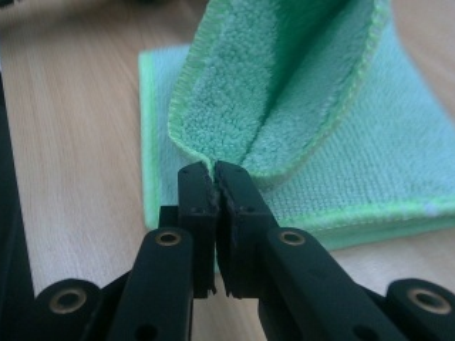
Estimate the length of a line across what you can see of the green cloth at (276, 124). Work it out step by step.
True size ≈ 14.6 cm
Edge pixels: (142, 124), (451, 124)
Size in the image = 451 − 142 = 309 px
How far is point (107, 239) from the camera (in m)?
0.149
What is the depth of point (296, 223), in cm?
11.3
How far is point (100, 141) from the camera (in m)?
0.178
